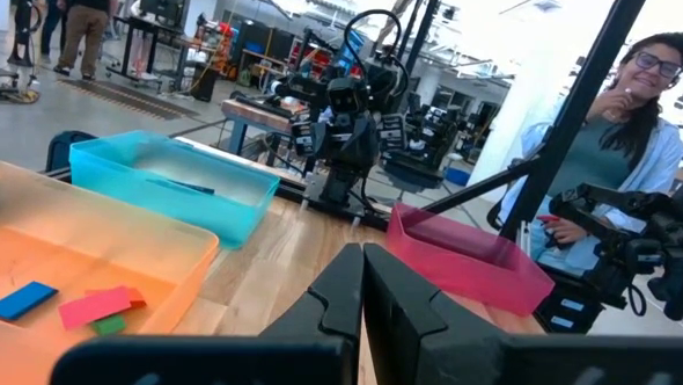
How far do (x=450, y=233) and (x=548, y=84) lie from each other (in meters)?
4.037

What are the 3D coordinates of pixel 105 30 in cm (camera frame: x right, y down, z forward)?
(-254.6, -174.4, 397.8)

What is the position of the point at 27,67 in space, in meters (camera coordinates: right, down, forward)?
(-3.092, -1.224, 3.599)

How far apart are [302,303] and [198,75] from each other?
5.145 metres

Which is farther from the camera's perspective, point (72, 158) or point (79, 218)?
point (72, 158)

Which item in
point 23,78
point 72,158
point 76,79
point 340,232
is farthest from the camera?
point 76,79

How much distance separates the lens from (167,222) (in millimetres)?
378

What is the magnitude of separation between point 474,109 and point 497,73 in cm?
48.2

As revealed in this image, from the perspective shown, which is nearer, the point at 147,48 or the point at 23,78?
the point at 23,78

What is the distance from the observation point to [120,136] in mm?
568

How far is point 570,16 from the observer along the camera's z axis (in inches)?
157.30

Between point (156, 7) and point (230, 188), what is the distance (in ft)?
14.889

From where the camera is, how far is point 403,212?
74.0 cm

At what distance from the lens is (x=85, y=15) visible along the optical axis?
149.89 inches

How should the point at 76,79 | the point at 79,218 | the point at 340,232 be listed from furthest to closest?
the point at 76,79, the point at 340,232, the point at 79,218

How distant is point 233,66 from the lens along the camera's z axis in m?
4.576

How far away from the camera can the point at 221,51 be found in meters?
4.533

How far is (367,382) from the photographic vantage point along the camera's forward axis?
352mm

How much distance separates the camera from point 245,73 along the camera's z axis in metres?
4.586

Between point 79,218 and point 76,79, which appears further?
point 76,79

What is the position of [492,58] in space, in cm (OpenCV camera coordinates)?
(177.5, -157.2, 444.4)

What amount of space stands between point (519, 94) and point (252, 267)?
14.668 ft

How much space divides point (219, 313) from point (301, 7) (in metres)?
4.551
